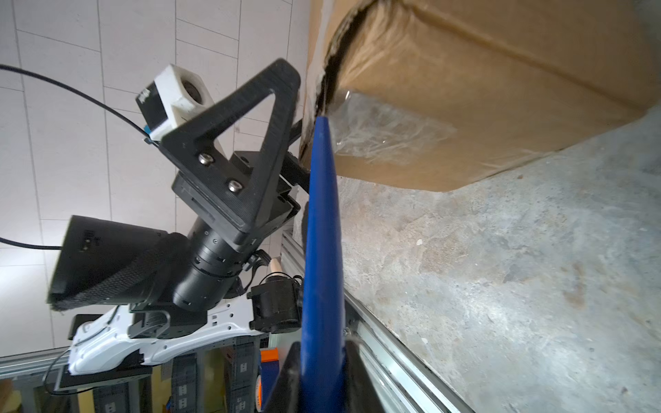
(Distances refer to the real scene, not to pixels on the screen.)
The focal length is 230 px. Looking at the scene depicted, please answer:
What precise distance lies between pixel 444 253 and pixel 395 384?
18.7 centimetres

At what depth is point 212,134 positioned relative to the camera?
0.420 ft

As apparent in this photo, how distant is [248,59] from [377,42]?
0.643 meters

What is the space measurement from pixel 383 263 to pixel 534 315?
0.176 meters

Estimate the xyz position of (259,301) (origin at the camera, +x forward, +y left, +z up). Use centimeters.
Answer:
(39.4, 10.0, -12.4)

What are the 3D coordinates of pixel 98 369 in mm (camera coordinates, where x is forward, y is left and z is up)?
(314, 299, -185)

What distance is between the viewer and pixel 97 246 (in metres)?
0.160

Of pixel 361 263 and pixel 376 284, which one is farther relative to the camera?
pixel 361 263

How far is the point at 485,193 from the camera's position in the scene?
22.4cm

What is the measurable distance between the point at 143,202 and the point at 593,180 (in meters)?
0.743

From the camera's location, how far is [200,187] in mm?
126

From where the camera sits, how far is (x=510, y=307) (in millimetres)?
205

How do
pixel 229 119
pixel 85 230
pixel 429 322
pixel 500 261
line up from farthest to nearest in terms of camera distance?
pixel 429 322 > pixel 500 261 > pixel 85 230 > pixel 229 119

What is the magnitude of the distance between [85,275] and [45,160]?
54.2cm

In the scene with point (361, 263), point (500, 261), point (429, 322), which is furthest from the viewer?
point (361, 263)

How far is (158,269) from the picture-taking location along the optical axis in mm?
192

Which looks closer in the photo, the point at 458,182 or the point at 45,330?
the point at 458,182

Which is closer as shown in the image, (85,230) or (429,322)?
(85,230)

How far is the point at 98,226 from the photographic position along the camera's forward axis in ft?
0.534

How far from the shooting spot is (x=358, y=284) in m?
0.397

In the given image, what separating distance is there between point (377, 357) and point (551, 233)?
265mm

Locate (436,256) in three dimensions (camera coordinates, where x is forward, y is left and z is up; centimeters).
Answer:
(27.0, -13.7, -3.7)

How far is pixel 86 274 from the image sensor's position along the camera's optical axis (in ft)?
0.518
